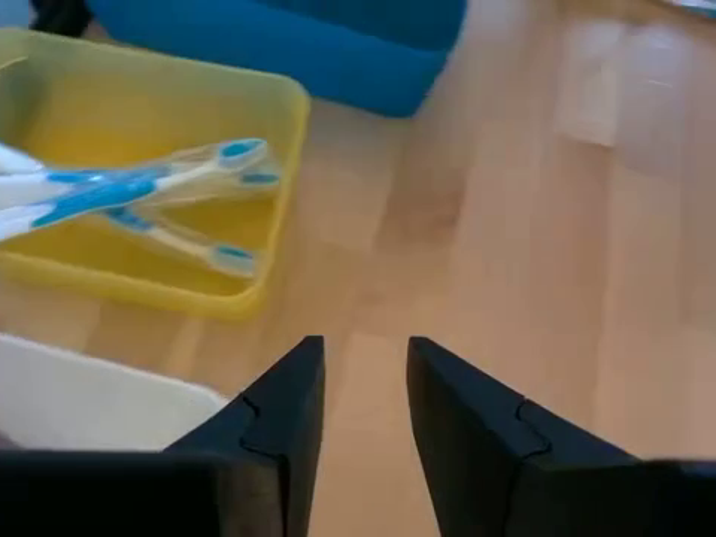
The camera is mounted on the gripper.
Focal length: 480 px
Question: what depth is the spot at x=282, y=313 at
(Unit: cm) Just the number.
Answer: 27.5

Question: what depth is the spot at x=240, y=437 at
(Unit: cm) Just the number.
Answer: 6.1

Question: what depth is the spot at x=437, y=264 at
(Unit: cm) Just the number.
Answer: 29.7

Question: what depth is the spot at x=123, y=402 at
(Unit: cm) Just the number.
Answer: 20.0

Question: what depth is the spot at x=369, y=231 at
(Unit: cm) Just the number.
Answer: 29.9

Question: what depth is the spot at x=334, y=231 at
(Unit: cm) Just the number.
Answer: 29.7

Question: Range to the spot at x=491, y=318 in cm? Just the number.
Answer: 28.8

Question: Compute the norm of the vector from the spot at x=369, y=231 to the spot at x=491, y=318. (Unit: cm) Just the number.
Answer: 8.8

